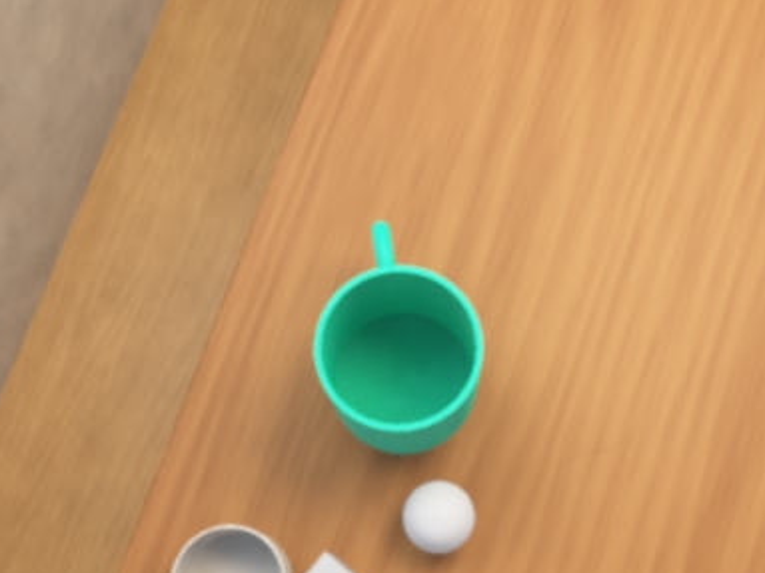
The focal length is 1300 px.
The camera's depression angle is 76 deg.
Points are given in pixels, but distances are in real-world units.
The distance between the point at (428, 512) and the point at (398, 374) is 3.6 inches.
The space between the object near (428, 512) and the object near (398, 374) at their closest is 0.8 inches.
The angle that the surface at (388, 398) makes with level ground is 0 deg.
